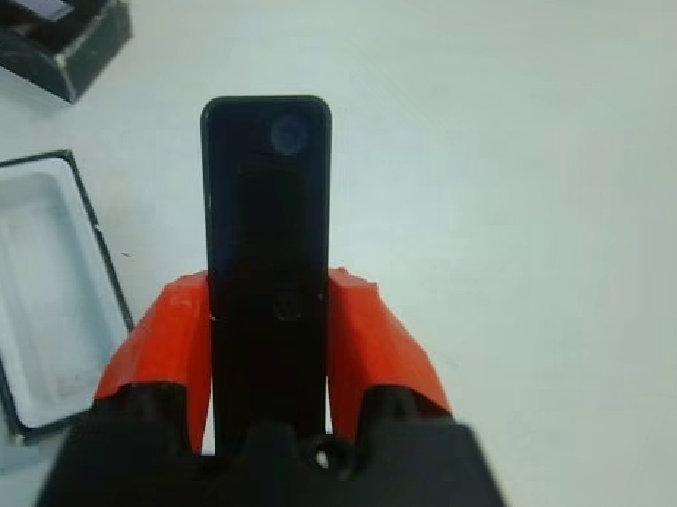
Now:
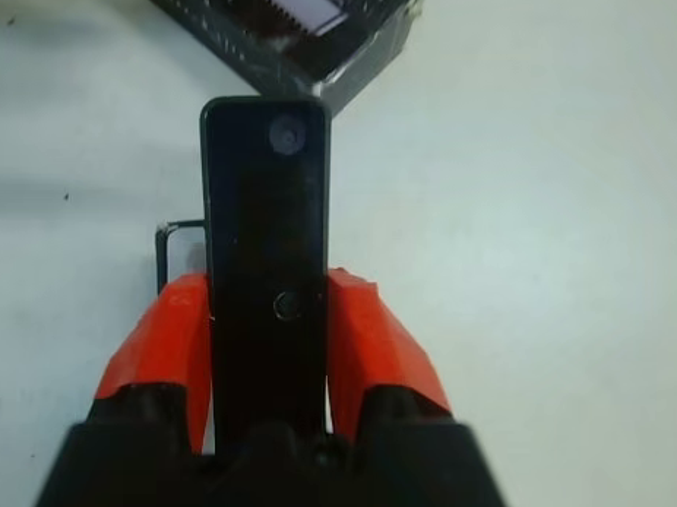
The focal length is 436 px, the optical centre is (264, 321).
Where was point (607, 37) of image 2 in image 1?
[279, 13]
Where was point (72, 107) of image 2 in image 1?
out of view
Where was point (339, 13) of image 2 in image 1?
[67, 6]
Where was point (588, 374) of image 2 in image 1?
hidden
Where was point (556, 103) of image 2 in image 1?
[253, 61]
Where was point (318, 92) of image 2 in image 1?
[61, 61]
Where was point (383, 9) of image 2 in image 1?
out of view
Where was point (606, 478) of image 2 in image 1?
hidden
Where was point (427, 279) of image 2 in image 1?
[189, 192]
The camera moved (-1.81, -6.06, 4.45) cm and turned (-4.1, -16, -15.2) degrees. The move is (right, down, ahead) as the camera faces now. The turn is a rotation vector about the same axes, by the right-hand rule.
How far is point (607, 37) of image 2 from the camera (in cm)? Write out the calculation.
Same point in image 1: (279, 13)
Lens distortion: too large to triangulate
Depth by eye ≈ 17.6 cm
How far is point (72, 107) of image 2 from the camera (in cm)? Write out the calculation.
Same point in image 1: out of view, so can't triangulate
Depth by eye ≈ 17.1 cm
